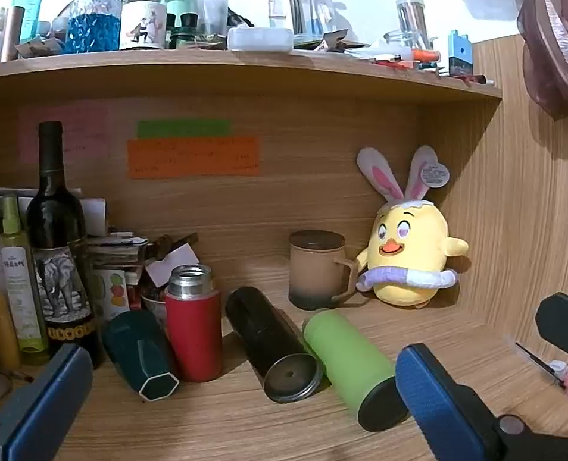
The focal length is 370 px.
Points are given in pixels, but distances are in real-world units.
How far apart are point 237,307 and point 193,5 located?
0.409 m

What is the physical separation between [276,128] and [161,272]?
0.291m

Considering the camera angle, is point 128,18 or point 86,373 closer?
point 86,373

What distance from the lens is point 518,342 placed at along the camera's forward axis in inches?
17.82

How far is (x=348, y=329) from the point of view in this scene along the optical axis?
1.295 feet

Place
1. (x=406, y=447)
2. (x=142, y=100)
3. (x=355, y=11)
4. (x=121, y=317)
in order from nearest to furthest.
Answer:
(x=406, y=447) → (x=121, y=317) → (x=142, y=100) → (x=355, y=11)

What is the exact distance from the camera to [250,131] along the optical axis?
56.9cm

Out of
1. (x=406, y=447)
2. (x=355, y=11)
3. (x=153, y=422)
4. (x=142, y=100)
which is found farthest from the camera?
(x=355, y=11)

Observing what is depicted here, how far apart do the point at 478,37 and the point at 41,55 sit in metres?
0.667

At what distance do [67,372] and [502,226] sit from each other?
57.2 cm

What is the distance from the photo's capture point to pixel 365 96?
0.562m

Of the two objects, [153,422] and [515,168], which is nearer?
[153,422]

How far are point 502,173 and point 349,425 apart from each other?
0.417 m

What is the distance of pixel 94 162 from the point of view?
49.8 centimetres

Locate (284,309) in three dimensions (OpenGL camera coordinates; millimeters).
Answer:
(2, -127, -586)

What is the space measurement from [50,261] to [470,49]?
0.663 m

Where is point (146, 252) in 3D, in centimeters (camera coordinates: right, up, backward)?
(-18.3, -2.9, -46.5)

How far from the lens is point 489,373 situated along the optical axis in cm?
38.8

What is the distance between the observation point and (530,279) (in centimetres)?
43.8

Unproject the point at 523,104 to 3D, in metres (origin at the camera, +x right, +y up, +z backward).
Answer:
(0.349, 0.181, -0.421)

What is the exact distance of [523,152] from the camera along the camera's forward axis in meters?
0.438

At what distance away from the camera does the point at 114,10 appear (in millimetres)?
314

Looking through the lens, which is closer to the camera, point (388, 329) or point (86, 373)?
point (86, 373)
